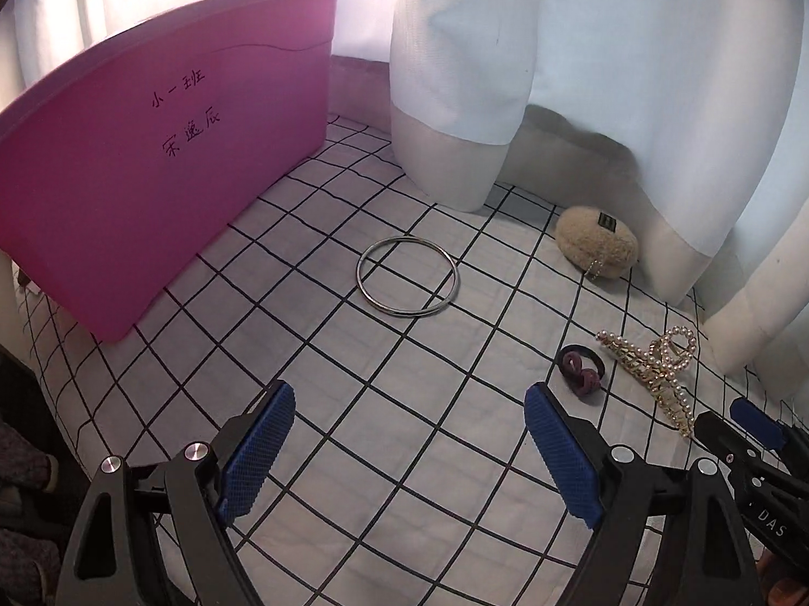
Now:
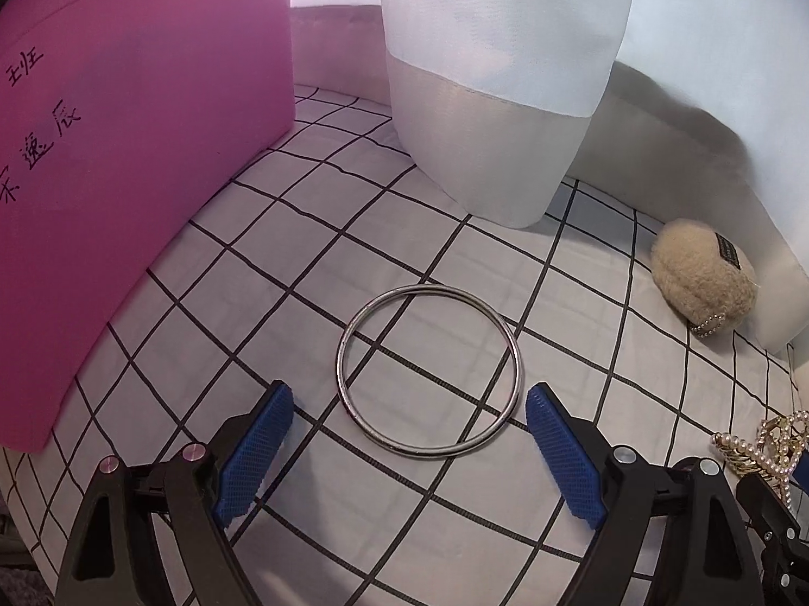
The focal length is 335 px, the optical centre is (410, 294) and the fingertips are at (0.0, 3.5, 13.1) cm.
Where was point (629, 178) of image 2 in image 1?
[553, 184]
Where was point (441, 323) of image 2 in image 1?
[414, 255]
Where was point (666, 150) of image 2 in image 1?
[578, 163]
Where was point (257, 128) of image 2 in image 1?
[302, 144]
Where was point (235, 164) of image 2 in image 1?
[287, 164]
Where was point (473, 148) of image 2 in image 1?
[437, 164]
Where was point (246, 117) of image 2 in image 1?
[299, 136]
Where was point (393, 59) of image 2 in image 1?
[394, 106]
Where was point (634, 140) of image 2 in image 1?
[554, 158]
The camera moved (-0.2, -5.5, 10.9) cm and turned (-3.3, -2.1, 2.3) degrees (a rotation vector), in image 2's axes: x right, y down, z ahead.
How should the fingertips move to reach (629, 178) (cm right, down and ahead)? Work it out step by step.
Same point in image 1: (553, 184)
Lens distortion: too large to triangulate
Depth by eye ≈ 18.0 cm
Right of the camera ≈ 14.7 cm
Down from the camera ≈ -7.8 cm
From the fingertips = (right, down, depth) − fingertips = (14.7, -7.8, 18.0) − (0.0, 3.5, 13.1) = (14.7, -11.3, 4.9) cm
Between the fingers? no
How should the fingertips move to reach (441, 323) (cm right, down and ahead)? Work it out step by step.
Same point in image 1: (414, 255)
Lens distortion: small
Without the rotation = (414, 255) rotated by (3.3, 2.1, -2.3) degrees = (424, 235)
Disparity in y = 235 − 323 = -88 px
Pixels from centre = 235 − 294 = -59 px
Depth = (focal length × move down − pixels from centre × move ahead) / disparity = (335 × (-5.5) − (-59) × 10.9) / (-88) = (-1842.5 − (-643.1)) / (-88) = -1199.4 / (-88) = 13.6 cm
Right of the camera = (x − centre x) × depth / focal length = (441 − 410) × 13.6 / 335 = 1.3 cm
Down from the camera = (y − centre y) × depth / focal length = (323 − 294) × 13.6 / 335 = 1.2 cm
From the fingertips = (right, down, depth) − fingertips = (1.3, 1.2, 13.6) − (0.0, 3.5, 13.1) = (1.3, -2.3, 0.5) cm
Between the fingers? no
